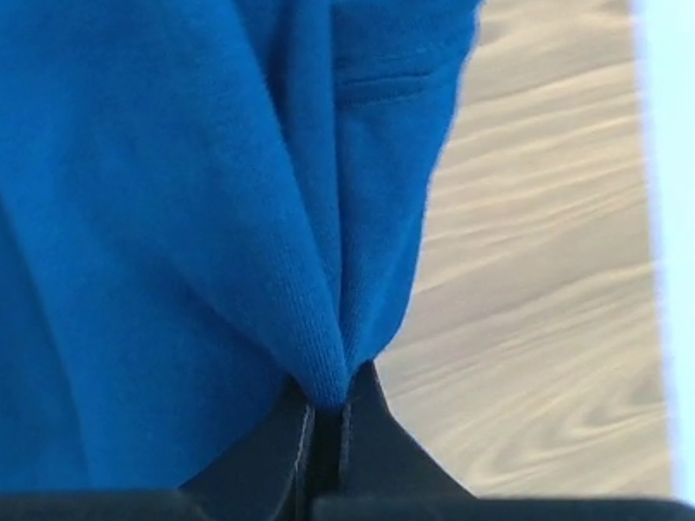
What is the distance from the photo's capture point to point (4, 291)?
180 mm

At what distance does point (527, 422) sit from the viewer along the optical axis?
276 mm

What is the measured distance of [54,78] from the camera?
0.17 metres

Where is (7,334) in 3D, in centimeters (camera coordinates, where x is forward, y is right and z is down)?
(18.1, -9.1, 2.0)

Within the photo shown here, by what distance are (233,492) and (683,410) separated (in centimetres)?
30.6

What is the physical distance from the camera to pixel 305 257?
122 millimetres

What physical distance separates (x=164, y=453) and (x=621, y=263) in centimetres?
21.7

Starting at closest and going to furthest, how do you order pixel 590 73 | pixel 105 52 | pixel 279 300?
pixel 279 300, pixel 105 52, pixel 590 73

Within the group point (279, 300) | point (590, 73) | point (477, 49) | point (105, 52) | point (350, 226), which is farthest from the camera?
point (590, 73)

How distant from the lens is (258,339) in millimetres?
134

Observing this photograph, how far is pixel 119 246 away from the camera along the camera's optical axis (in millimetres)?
164

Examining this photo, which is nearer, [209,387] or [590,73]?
[209,387]

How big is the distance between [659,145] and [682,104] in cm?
2.1

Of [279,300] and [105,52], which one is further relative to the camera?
[105,52]

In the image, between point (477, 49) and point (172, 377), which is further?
point (477, 49)

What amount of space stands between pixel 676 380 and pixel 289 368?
0.26m

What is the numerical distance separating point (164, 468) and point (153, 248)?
0.05 meters

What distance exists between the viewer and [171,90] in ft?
0.51

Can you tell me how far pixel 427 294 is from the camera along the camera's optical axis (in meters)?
0.25

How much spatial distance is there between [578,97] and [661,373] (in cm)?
13.7

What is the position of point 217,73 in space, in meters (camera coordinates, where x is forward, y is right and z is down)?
(0.133, -0.025, -0.036)

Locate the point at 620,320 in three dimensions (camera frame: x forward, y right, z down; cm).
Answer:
(29.5, 12.1, 2.7)

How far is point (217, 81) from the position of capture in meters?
0.13
